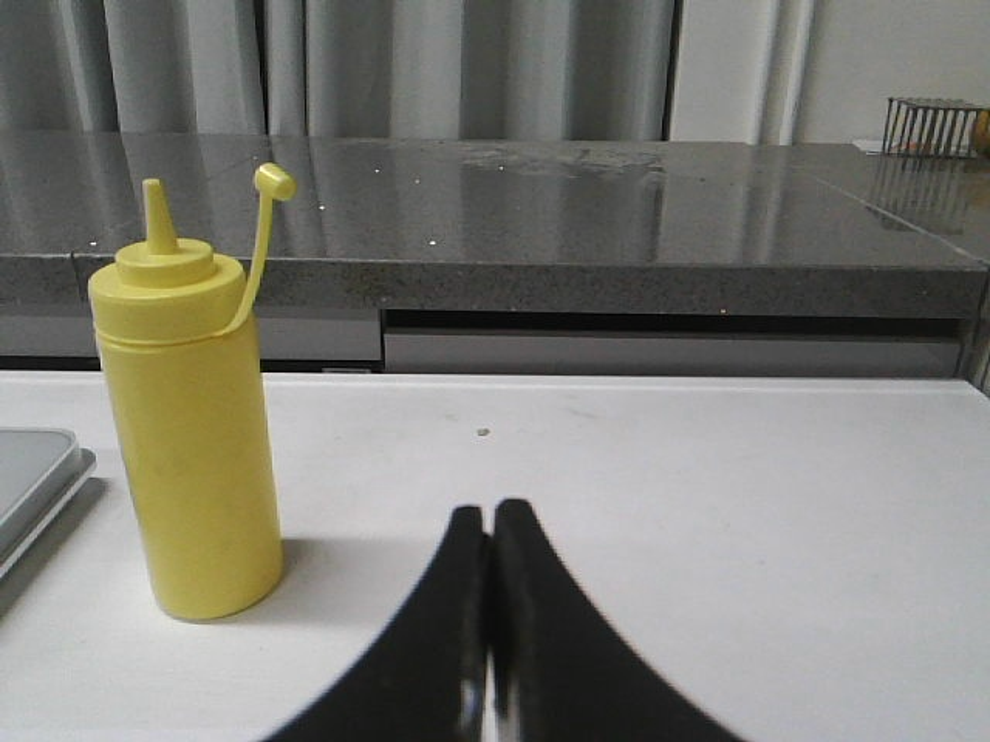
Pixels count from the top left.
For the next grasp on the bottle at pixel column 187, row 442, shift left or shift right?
Left

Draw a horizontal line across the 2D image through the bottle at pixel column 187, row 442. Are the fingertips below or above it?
Below

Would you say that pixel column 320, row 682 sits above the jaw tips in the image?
No

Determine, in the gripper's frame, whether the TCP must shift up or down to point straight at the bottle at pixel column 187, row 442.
Down

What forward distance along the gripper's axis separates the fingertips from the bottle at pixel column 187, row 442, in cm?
19.0 cm

